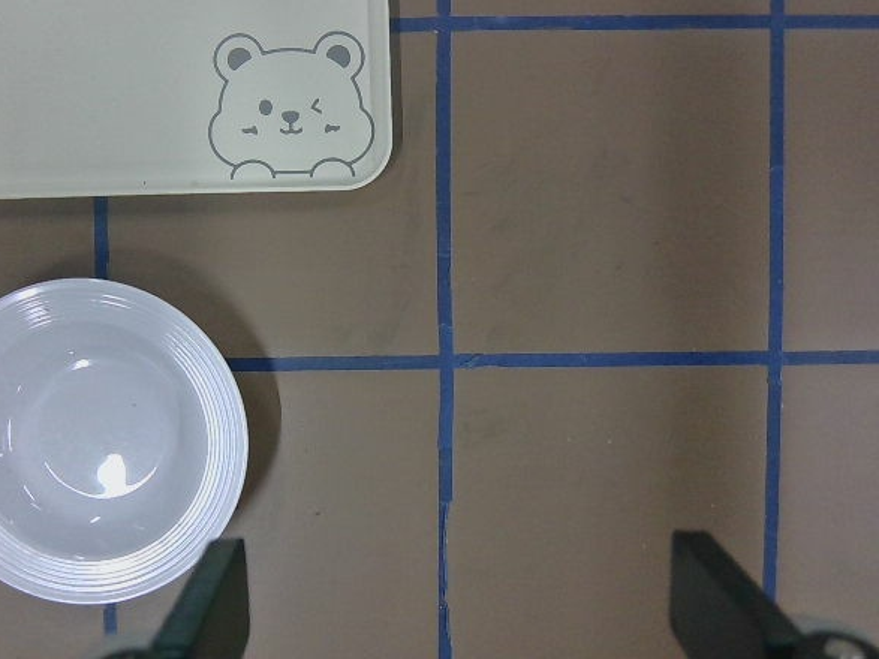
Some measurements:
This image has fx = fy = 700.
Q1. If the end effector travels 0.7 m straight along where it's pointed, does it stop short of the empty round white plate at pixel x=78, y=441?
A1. No

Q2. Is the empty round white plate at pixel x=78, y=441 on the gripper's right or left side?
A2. left

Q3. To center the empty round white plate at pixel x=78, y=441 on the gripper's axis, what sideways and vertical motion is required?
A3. 0.244 m left / 0.080 m down

